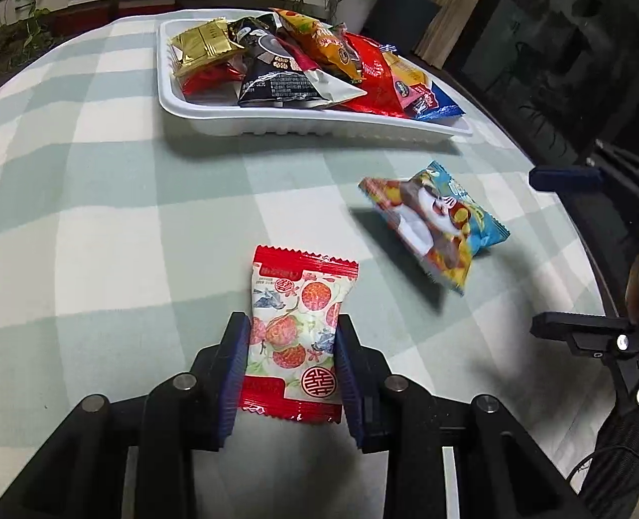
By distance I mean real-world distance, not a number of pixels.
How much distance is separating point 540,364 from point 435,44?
3024 mm

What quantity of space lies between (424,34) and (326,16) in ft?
3.470

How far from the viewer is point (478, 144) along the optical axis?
36.7 cm

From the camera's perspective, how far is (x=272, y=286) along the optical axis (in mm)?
124

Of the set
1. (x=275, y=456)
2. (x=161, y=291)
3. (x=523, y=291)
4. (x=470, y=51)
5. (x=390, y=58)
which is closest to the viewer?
(x=275, y=456)

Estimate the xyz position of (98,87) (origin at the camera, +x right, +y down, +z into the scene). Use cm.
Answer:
(-19.8, -15.7, 19.7)

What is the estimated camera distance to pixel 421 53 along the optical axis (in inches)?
93.13

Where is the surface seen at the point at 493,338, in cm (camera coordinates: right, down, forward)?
(12.8, 5.8, 19.6)

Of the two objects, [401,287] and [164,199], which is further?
[401,287]

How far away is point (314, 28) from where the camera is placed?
0.222 m

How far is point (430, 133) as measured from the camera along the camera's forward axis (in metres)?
0.276

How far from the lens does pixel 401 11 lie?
5.661 ft

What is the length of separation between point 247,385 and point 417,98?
1.106 ft

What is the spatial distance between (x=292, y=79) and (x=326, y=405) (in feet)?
0.664

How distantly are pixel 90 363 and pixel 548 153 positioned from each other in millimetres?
3255

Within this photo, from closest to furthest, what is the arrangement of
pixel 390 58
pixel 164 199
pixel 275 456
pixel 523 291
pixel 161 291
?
1. pixel 275 456
2. pixel 161 291
3. pixel 164 199
4. pixel 523 291
5. pixel 390 58

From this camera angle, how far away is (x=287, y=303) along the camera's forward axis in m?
0.122

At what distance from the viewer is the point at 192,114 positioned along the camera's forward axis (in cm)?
16.3

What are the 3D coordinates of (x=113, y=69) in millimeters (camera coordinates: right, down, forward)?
(-204, -192, 217)

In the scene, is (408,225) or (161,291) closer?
(161,291)

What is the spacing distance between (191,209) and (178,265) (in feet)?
0.126

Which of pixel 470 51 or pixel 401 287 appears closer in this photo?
pixel 401 287

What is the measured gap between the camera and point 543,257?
282 millimetres
